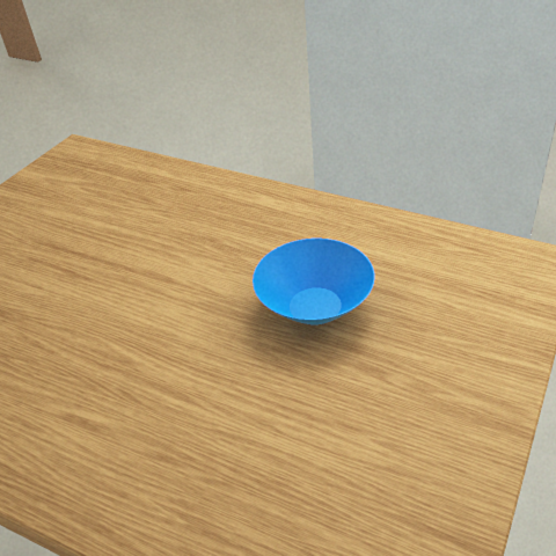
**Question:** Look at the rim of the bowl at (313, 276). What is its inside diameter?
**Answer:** Around 12.9 cm

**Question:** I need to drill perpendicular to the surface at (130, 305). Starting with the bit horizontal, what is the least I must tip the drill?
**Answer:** Around 90°

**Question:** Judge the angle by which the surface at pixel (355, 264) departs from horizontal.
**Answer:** Around 53°

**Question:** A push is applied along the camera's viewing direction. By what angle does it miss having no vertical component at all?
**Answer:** Around 42°

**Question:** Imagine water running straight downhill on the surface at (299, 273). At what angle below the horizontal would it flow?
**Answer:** Around 49°

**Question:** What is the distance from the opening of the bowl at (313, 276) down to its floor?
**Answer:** Around 4.4 cm

